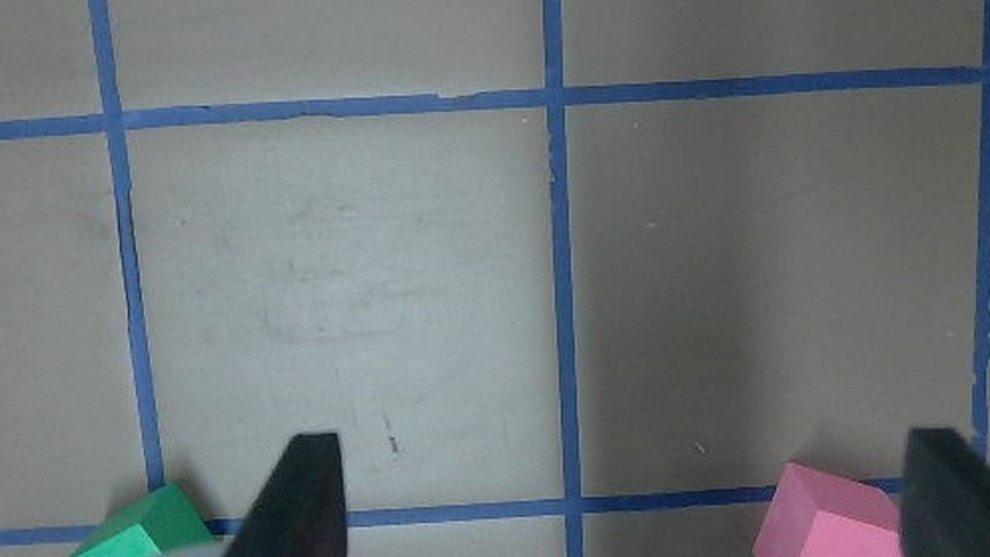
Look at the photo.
Operator: Going sideways, which direction moves the gripper toward the green cube seen at (164,524): right or left?
Robot: Left
Operator: Is the direct distance between the pink cube seen at (829,556) and the gripper's fingertips over 30 inches? (Y/N)
Robot: N
Operator: Does 30 inches of forward motion undershoot the green cube seen at (164,524), in terms of where the gripper's fingertips end up? (Y/N)
Robot: N
